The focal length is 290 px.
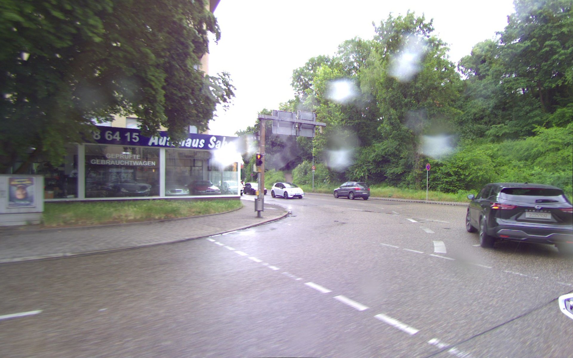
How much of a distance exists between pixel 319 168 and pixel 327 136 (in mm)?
10617

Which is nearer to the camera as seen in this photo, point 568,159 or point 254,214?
point 254,214

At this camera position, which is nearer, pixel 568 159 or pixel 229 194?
pixel 229 194

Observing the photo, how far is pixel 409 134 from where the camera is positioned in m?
31.2

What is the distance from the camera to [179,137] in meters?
14.5

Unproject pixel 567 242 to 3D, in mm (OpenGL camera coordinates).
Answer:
(5609, -1198, -5913)

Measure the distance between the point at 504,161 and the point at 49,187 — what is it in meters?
35.5

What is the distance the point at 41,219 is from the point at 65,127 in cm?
284

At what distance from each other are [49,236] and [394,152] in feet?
114

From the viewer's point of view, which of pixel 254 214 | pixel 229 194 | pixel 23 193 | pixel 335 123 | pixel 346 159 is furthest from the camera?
pixel 346 159

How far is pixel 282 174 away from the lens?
6158 centimetres

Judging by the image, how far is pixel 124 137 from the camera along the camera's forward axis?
16.5m

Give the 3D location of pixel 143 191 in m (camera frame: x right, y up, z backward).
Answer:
(-8.56, -0.57, -17.32)

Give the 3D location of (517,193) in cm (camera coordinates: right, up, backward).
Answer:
(500, -26, -640)

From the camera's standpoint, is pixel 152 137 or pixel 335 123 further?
pixel 335 123

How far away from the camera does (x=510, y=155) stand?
28260 mm

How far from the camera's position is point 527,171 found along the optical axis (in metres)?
25.8

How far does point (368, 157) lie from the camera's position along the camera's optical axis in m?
36.7

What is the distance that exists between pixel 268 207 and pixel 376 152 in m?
23.7

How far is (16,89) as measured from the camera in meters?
8.50

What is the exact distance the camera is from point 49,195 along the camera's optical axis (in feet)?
49.4

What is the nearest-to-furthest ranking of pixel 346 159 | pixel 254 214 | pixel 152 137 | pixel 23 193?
1. pixel 23 193
2. pixel 254 214
3. pixel 152 137
4. pixel 346 159

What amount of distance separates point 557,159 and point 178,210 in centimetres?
2920
